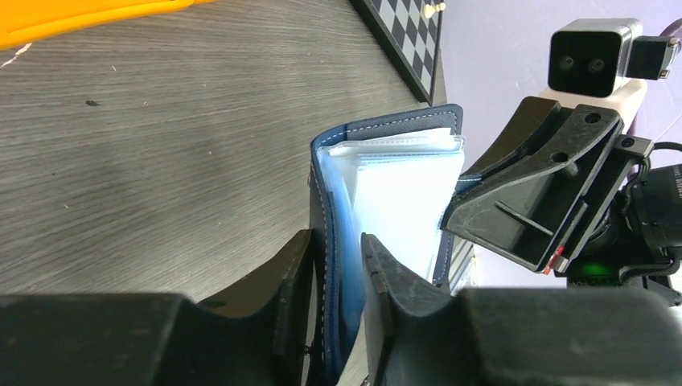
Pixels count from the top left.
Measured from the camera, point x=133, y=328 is 3 centimeters away.
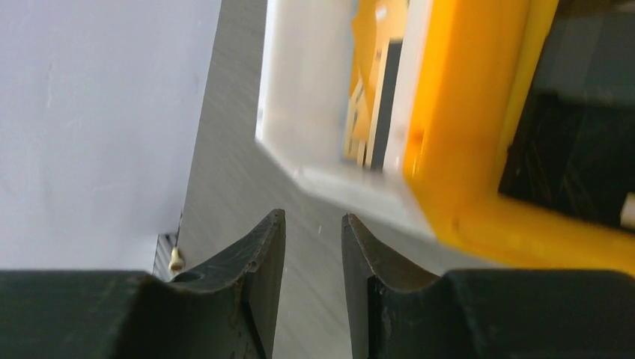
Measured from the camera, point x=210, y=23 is 43 centimeters away.
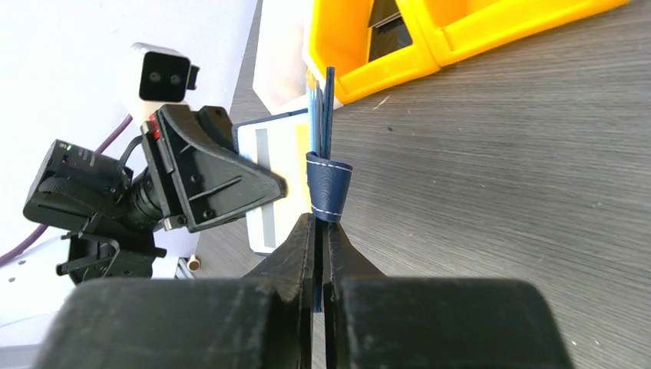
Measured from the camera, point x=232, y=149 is 26 centimeters away.
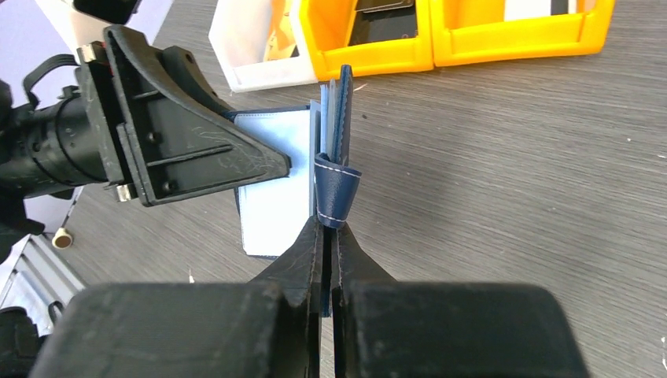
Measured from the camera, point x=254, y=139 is 20 centimeters away.
